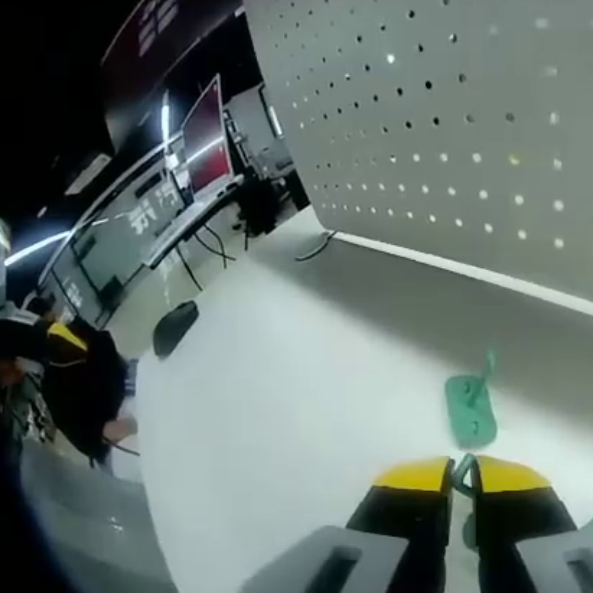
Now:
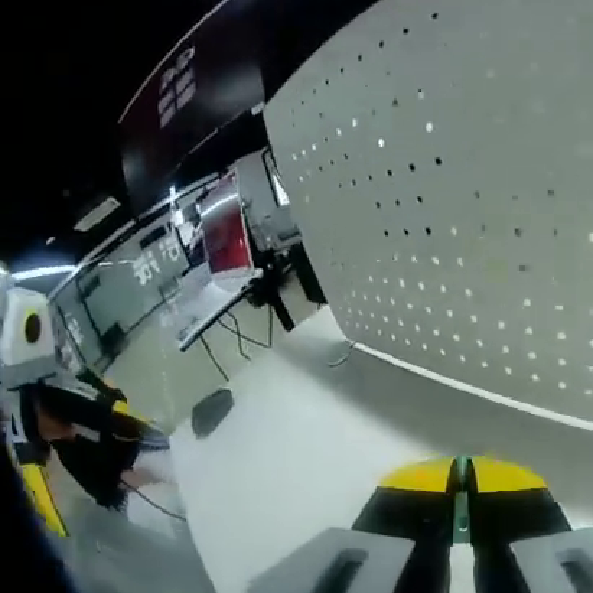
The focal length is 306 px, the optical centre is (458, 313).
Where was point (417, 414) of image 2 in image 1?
[397, 303]
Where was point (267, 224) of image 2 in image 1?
[265, 155]
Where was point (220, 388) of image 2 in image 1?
[185, 301]
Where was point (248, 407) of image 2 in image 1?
[214, 317]
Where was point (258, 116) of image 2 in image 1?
[242, 18]
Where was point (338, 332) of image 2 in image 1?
[317, 225]
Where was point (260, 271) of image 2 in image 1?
[240, 177]
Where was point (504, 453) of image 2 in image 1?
[511, 352]
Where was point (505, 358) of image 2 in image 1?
[516, 215]
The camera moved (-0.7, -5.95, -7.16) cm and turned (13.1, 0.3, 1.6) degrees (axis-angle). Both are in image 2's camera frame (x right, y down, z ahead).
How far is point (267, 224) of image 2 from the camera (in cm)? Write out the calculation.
Same point in image 1: (265, 155)
Lens distortion: too large to triangulate
Depth by eye: about 383.1 cm
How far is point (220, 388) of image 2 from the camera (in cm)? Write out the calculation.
Same point in image 1: (185, 301)
Lens distortion: too large to triangulate
Depth by eye: about 39.9 cm
